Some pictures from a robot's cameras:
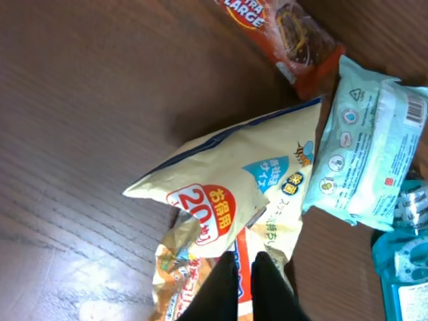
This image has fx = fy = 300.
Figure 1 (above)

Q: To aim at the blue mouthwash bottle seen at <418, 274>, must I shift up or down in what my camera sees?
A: Shift down, then it points at the blue mouthwash bottle seen at <418, 274>.
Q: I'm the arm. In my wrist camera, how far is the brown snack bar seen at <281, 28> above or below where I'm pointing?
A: Jog 2.6 in up.
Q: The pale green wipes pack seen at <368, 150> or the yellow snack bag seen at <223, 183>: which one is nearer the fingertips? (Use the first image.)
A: Looks like the yellow snack bag.
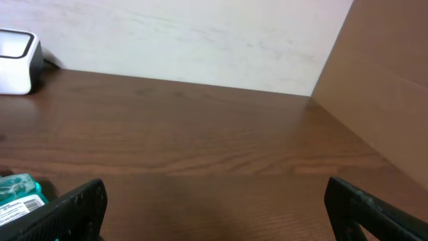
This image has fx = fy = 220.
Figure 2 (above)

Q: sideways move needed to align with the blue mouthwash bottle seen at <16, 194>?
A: Around 7.4 in left.
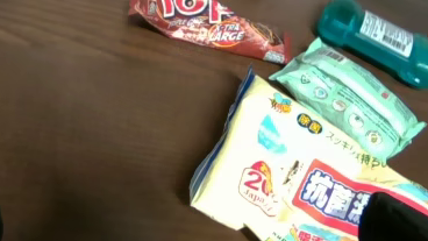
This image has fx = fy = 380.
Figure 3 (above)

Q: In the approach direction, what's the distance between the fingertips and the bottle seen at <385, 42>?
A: Roughly 12.0 in.
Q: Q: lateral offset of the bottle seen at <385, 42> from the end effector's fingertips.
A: Roughly 8.6 in right for the bottle seen at <385, 42>.
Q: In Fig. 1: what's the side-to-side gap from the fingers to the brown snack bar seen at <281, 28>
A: About 1.1 in right.
